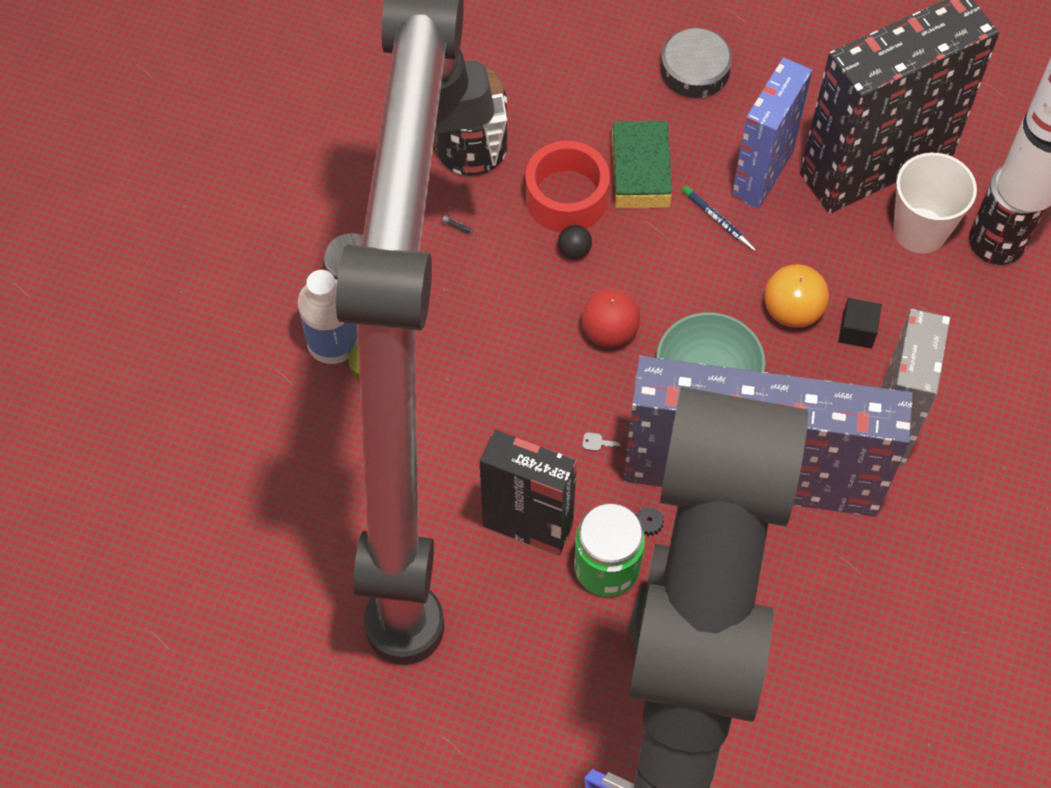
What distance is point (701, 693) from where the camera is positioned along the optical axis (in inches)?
54.23

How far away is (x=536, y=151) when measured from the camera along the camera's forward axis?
7.122 feet

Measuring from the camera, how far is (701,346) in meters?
2.048

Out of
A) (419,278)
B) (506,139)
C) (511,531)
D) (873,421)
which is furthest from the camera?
(506,139)

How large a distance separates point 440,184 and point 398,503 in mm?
618

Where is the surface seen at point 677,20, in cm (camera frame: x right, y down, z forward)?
(18.9, -46.3, 225.7)

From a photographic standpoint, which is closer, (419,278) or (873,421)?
(419,278)

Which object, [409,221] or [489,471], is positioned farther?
[489,471]

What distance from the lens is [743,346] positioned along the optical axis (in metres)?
2.034

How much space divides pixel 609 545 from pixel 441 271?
1.411ft

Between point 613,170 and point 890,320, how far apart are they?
1.206ft

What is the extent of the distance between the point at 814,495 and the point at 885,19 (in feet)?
2.204

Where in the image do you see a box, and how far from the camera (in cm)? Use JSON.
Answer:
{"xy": [895, 100], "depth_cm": 196.8}

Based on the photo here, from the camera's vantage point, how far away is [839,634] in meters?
1.903

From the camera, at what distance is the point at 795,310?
79.34 inches

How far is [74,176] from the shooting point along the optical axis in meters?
2.156

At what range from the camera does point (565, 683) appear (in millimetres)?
1880

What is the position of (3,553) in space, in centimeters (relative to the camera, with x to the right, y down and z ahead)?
(-55.7, 17.1, 194.4)

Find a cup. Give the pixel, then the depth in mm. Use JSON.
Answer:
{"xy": [931, 196], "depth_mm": 2111}
